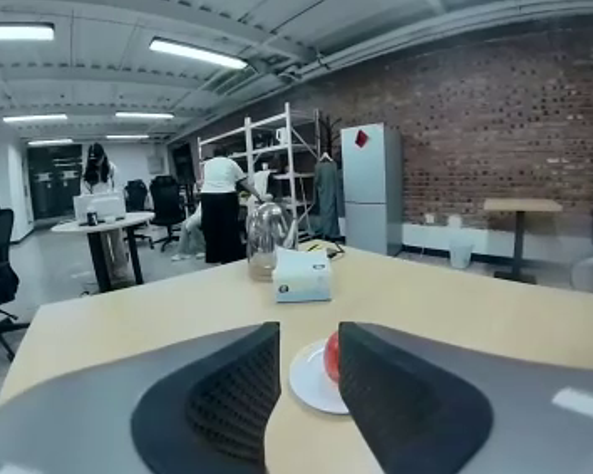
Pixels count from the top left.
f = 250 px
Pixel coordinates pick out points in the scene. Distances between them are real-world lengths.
(1) What's the straight distance from the spot at (386, 114) over to the spot at (345, 267)?
Solution: 2.73m
(2) Can you tell how much farther the camera is from the spot at (203, 66) than from the spot at (461, 168)?
Solution: 0.94m
(3) What's the camera's distance to the spot at (491, 163)?
Solution: 2.13m
